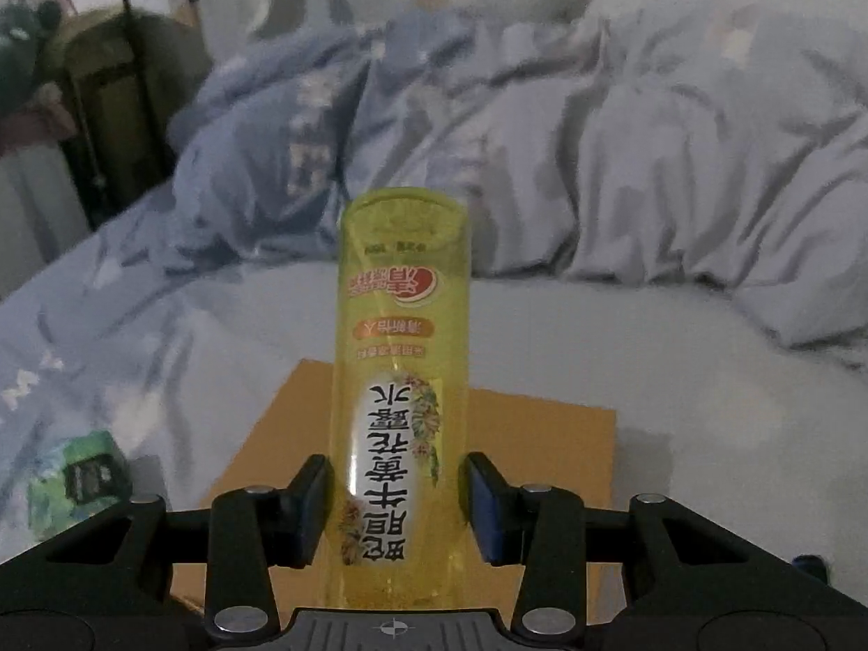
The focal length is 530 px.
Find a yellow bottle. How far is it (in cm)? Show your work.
Pixel: (402, 363)
Edges: (333, 398), (466, 400)
Size in the image = √((466 − 333)² + (400 − 398)²) = 133 px
Real size ≈ 3.4 cm
Distance = focal length × real size ÷ size in the image = 530 × 3.4 ÷ 133 = 13.5 cm
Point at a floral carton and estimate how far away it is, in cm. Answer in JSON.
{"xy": [81, 481], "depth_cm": 38.1}
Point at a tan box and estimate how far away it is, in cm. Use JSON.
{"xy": [542, 468], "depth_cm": 36.3}
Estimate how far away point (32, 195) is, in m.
0.986
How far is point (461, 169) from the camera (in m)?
0.597
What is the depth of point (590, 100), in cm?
62.7
